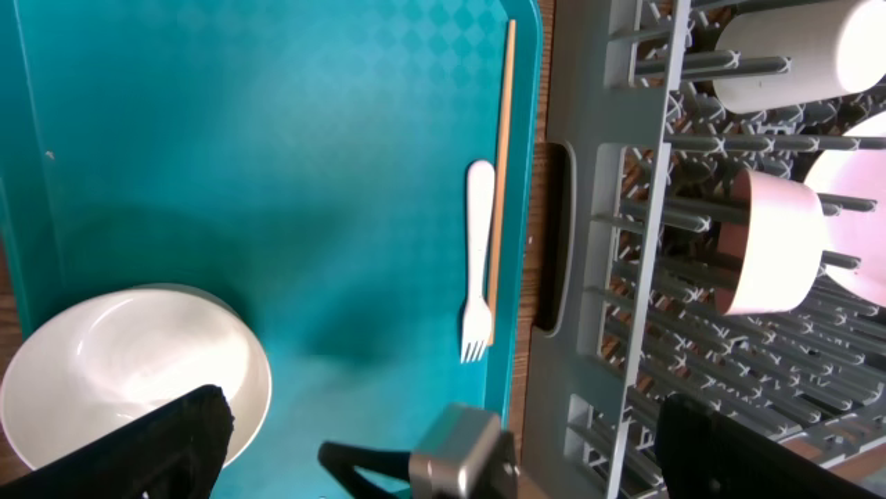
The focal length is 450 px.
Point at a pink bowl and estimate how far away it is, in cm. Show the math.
Pixel: (777, 244)
Edge pixels: (755, 312), (784, 181)
Apparent size = √((784 - 755)² + (312 - 181)²) = 134 px
True size ≈ 10.2 cm
Distance from the camera = focal length × true size / apparent size = 450 × 10.2 / 134 = 34.3 cm
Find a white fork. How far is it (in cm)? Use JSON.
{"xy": [481, 173], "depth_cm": 32.0}
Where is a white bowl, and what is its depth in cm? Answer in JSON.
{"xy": [140, 345], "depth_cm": 26.3}
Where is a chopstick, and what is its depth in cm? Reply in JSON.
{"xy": [512, 22], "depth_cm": 30.4}
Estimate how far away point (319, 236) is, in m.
0.293
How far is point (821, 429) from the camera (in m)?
0.490
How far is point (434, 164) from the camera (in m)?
0.311
